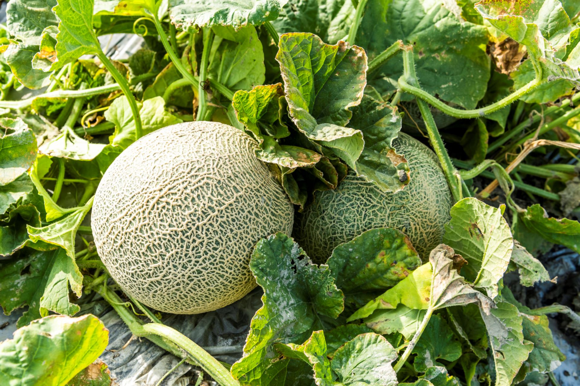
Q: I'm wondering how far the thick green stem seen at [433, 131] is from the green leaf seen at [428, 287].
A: Approx. 12.9 cm.
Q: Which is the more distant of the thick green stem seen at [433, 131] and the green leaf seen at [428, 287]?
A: The thick green stem.
